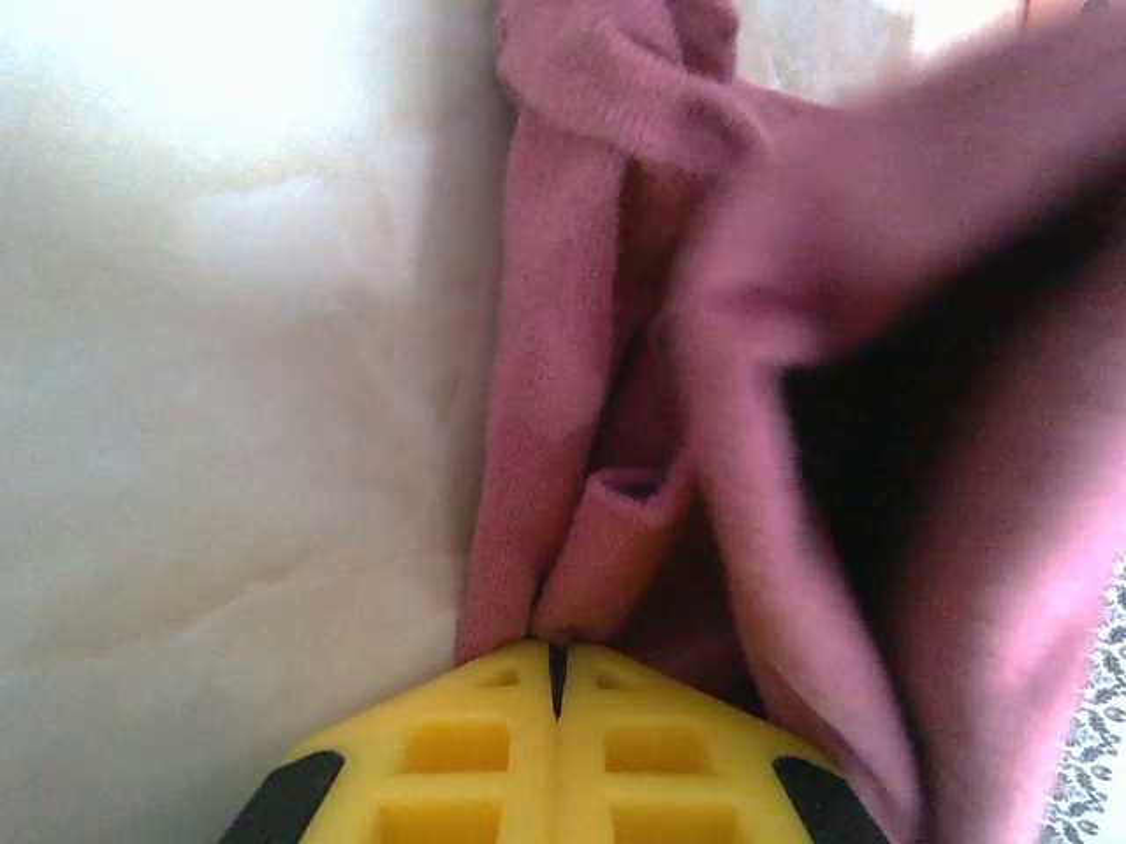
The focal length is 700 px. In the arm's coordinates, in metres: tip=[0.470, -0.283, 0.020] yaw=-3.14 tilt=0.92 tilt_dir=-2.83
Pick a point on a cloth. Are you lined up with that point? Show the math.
Cloth: at (678, 493)
Spot straight below the gripper: (557, 680)
Gap right in the picture ≈ -0.002 m
Gap up in the picture ≈ 0.031 m
Picture right, in the arm's axes = (cos(yaw), sin(yaw)) = (cos(-3.14), sin(-3.14)) = (-1.000, -0.002)
Picture up, in the arm's axes = (-sin(yaw), cos(yaw)) = (0.002, -1.000)
Move = gap right × picture right + gap up × picture up = -0.002 × (-1.000, -0.002) + 0.031 × (0.002, -1.000) = (0.002, -0.031) m
Target = tip + move = (0.470, -0.283) + (0.002, -0.031) = (0.472, -0.314) m
Length of the move = √(0.002² + (-0.031)²) = 0.031 m
Lined up (within 0.02 m)? 0.031 ≥ 0.02, so no
